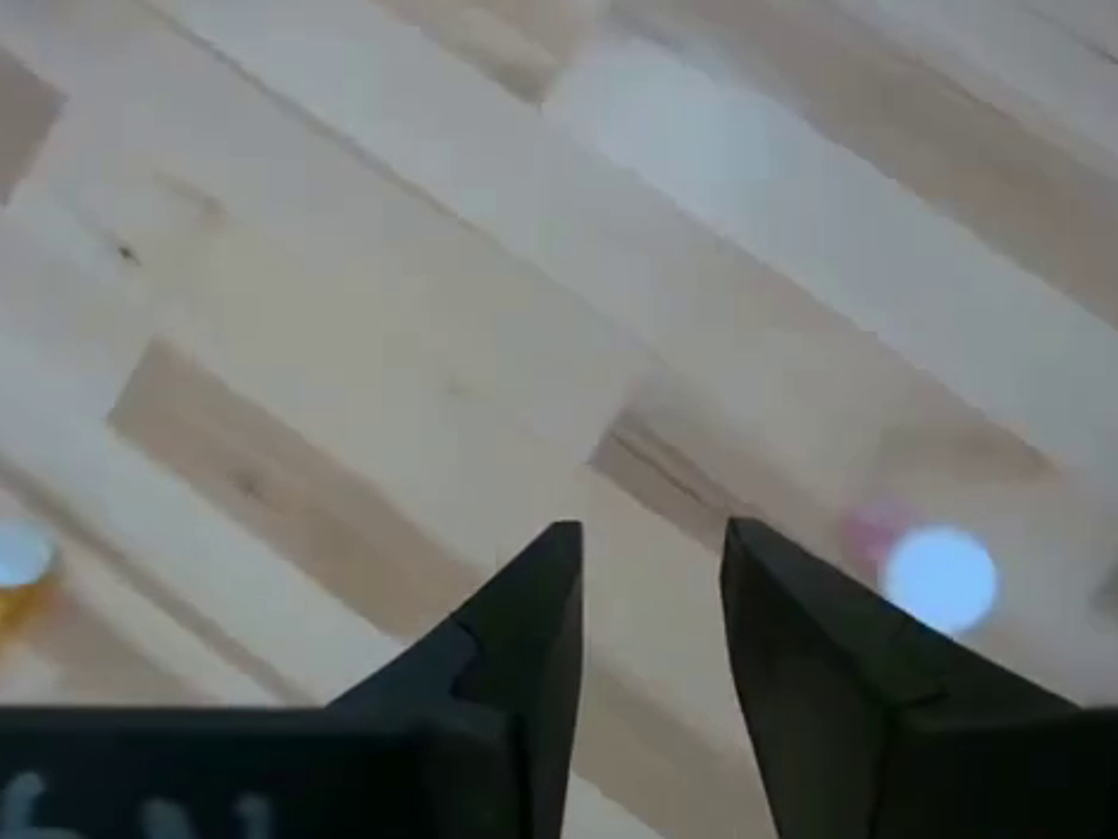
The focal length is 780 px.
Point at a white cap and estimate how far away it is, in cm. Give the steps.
Position in the image: (8, 547)
Endpoints: (5, 520), (5, 587)
Span in pixels = 587 - 520 = 67 px
Actual span ≈ 2.4 cm
Distance from the camera = focal length * actual span / span in pixels = 780 * 2.4 / 67 = 27.9 cm
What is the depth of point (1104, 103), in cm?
23.6
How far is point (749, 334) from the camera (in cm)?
25.2
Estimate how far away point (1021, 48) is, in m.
0.236
